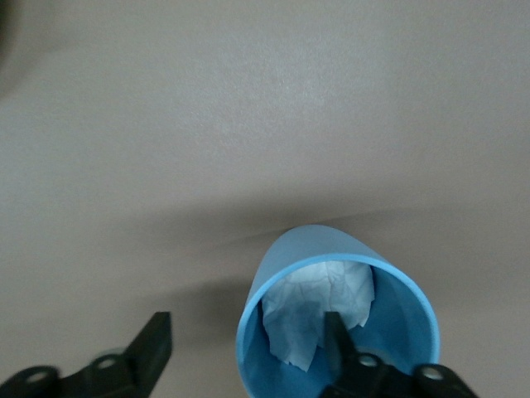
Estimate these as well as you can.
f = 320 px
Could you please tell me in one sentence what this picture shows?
A blue cup with a crumpled white tissue inside lies on its side on a plain pale surface, with two black gripper fingers at the bottom of the view.

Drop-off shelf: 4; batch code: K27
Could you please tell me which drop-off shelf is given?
Shelf 4

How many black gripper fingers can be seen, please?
Two fingers

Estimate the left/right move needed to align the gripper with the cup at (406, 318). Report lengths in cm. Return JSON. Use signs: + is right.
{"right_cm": 7.7}

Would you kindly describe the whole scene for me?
A light blue, cup-shaped container is tipped over on a smooth, pale greyish surface, with its open end facing the camera and a crumpled white tissue inside. Two black gripper fingers reach in from the bottom edge, one of them in front of the container's opening. The rest of the surface is mostly bare, with soft shadows across it.

